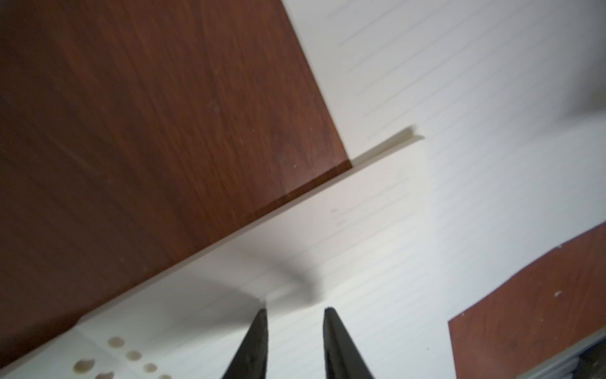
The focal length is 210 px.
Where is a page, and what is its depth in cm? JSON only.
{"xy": [339, 251], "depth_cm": 10.1}
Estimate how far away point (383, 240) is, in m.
0.104
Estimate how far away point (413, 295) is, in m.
0.124
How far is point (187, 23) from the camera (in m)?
0.061
